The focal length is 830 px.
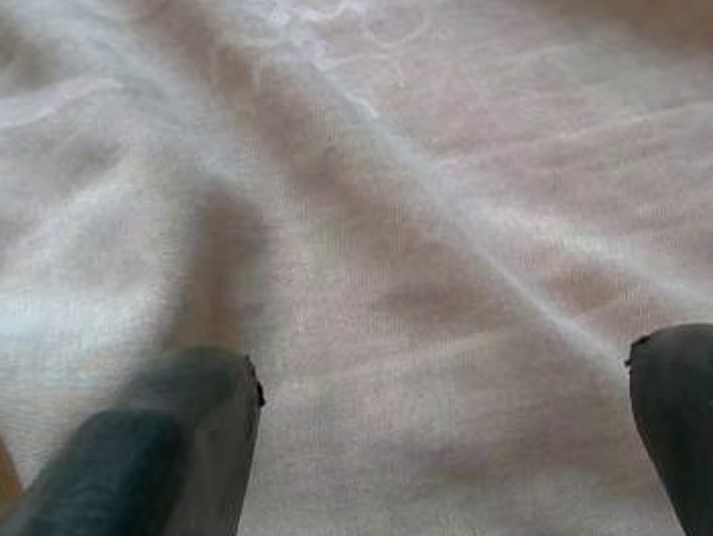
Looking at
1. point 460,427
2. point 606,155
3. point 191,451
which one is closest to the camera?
point 191,451

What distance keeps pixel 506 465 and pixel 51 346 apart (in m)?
0.069

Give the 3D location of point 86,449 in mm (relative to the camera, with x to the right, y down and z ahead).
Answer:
(-22, 15, 69)

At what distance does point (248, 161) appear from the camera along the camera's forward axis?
150mm

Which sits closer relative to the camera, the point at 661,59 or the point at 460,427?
the point at 460,427

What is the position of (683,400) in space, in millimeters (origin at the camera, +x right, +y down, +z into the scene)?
(37, 15, 89)

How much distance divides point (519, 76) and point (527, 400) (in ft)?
0.224

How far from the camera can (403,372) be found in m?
0.129

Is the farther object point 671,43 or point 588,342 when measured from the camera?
point 671,43

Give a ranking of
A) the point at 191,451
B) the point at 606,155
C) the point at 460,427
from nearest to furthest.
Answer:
1. the point at 191,451
2. the point at 460,427
3. the point at 606,155

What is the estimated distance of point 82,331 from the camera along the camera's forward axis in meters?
0.124

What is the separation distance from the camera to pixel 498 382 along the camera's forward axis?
0.126m

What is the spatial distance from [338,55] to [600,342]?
80 millimetres

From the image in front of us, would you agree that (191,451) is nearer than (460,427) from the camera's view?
Yes

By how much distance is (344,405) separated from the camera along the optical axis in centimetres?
12.8

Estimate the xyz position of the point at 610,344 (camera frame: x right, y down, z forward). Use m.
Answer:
(0.042, 0.013, 0.130)

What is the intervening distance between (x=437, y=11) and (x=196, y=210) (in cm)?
6.8

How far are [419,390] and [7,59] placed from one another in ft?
0.343

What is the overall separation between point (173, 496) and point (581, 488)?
7.4 cm

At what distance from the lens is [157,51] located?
16.4 cm

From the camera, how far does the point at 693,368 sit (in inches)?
3.42

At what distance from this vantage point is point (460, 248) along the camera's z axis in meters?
0.136

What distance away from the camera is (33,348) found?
0.402ft
